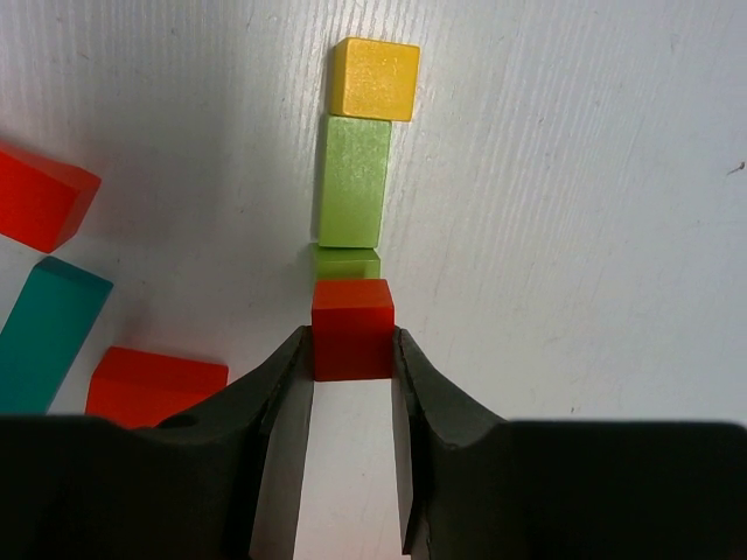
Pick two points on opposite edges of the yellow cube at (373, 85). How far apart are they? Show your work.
Physical span ≈ 2.5 cm
Edge pixels: (370, 118), (378, 40)
Span in pixels = √((378 - 370)² + (118 - 40)²) = 78 px
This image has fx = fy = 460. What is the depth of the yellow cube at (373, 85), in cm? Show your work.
Distance = focal length × physical span / span in pixels = 460 × 2.5 / 78 = 14.7 cm
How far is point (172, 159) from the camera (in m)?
0.17
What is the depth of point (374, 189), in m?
0.18
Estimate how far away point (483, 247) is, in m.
0.21
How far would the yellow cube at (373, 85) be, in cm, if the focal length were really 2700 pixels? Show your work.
Distance = focal length × physical span / span in pixels = 2700 × 2.5 / 78 = 86.5 cm
